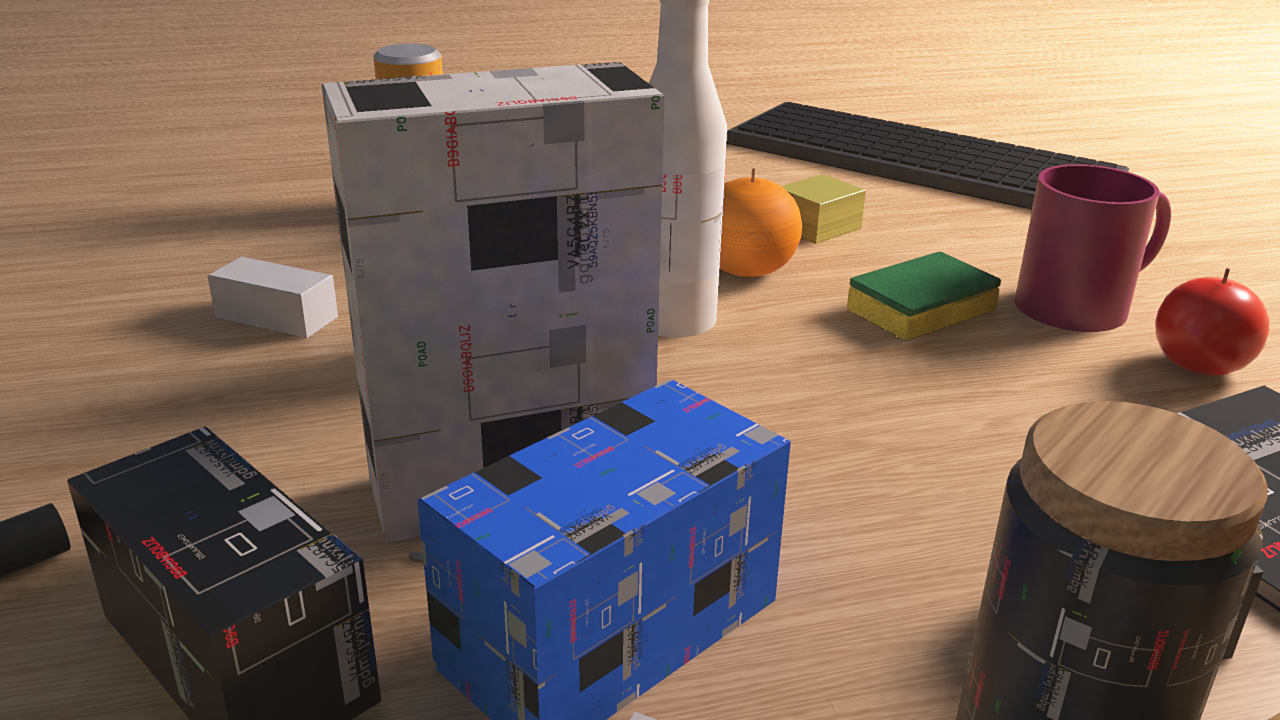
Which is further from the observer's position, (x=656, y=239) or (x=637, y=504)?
(x=656, y=239)

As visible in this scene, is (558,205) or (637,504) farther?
(558,205)

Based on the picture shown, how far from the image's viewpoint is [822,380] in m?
0.711

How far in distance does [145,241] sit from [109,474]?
18.27 inches

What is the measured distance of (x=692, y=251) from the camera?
2.394ft

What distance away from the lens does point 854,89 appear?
130.8 cm

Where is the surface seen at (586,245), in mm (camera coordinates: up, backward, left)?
(53, -520, 25)

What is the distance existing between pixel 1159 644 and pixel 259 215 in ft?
2.584

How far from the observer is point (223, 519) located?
45.1 cm

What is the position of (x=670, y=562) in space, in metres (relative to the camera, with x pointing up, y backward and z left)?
(-0.082, -0.452, -0.012)

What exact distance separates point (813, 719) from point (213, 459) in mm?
279

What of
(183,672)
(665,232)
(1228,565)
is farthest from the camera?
(665,232)

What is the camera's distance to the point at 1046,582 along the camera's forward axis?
0.358 metres

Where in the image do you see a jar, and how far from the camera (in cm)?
(1114, 568), 34.2 cm

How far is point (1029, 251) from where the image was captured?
2.577ft

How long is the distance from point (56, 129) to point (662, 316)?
739 millimetres

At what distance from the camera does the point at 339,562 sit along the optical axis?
0.429m

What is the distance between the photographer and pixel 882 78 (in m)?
1.353

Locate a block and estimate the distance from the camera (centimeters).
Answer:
(827, 207), 89.4 centimeters
